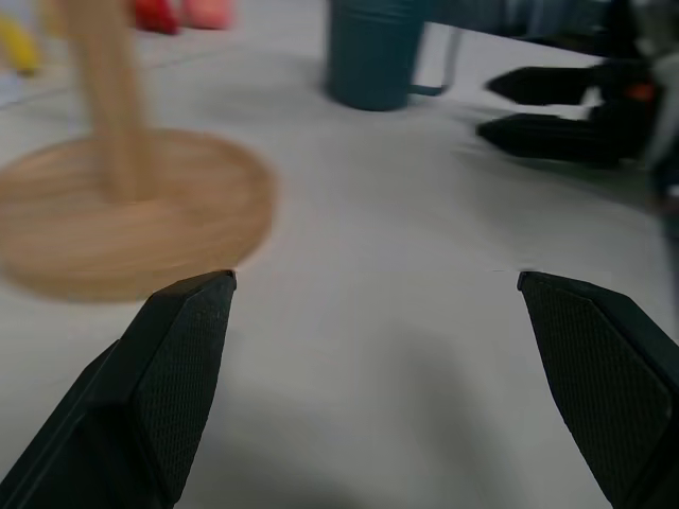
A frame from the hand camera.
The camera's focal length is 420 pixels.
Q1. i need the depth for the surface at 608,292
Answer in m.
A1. 0.08 m

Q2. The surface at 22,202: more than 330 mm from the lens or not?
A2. No

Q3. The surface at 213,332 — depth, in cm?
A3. 9 cm

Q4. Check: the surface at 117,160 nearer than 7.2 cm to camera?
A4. No

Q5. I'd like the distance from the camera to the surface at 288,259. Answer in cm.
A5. 19 cm

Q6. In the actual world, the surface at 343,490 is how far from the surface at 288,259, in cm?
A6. 10 cm

